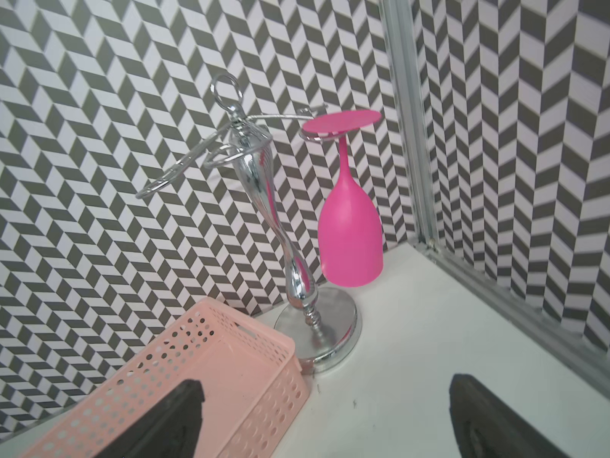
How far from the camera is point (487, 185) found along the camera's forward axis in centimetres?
39.2

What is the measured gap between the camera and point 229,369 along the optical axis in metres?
0.405

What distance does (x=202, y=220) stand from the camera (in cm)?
42.8

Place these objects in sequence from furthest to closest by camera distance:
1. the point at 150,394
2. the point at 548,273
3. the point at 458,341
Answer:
the point at 150,394 → the point at 548,273 → the point at 458,341

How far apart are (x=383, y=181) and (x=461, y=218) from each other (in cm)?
16.0

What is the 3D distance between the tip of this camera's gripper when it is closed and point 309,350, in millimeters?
283

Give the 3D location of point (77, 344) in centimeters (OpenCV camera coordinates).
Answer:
(-40.5, 19.3, 45.2)

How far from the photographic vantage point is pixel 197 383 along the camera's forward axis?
0.091 metres

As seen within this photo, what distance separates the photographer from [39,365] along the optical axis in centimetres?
44.9

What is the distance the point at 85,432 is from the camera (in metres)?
0.313

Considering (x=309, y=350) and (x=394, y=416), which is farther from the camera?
(x=309, y=350)

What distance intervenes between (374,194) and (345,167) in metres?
0.232

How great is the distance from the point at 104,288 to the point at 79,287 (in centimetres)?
3.6

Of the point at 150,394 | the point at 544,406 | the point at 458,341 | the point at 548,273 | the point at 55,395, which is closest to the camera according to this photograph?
the point at 544,406

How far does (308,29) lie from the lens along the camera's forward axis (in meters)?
0.373

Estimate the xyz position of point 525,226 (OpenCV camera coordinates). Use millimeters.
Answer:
(307, -3, 354)

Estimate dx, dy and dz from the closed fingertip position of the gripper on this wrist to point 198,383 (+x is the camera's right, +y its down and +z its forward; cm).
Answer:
(-4.5, -0.2, -0.1)

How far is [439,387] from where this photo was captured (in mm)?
281

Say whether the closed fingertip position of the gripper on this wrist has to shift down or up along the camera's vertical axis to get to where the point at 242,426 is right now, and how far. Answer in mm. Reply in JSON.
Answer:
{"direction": "down", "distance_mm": 133}

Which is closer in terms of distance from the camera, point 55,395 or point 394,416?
point 394,416

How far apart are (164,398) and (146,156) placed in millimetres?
386

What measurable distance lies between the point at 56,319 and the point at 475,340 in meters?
0.642

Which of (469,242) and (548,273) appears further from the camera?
(469,242)

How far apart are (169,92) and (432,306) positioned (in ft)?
1.536

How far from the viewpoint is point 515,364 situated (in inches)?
10.90

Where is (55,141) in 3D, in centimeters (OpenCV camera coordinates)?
(-33.3, -10.8, 35.0)

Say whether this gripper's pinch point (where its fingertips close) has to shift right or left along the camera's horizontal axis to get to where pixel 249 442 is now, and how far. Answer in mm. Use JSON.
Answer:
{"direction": "left", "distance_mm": 65}
